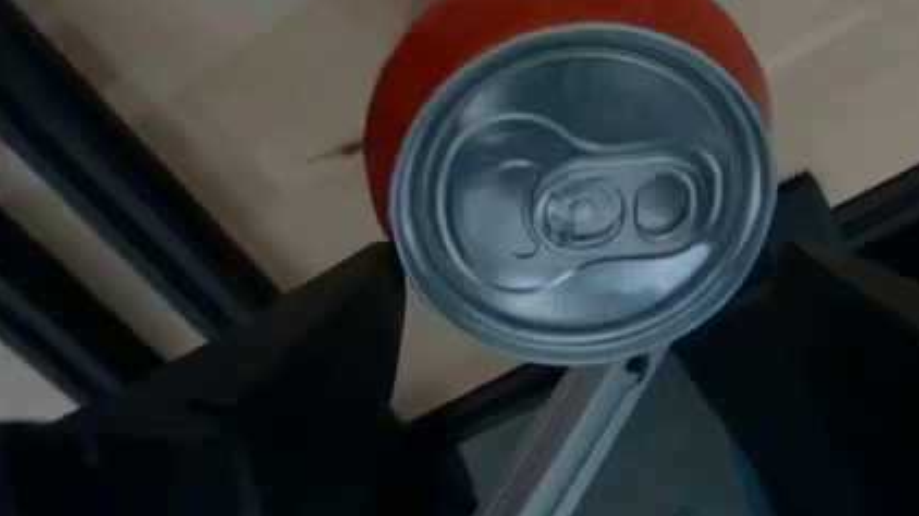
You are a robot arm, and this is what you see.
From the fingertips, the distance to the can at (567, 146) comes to 24 millimeters.
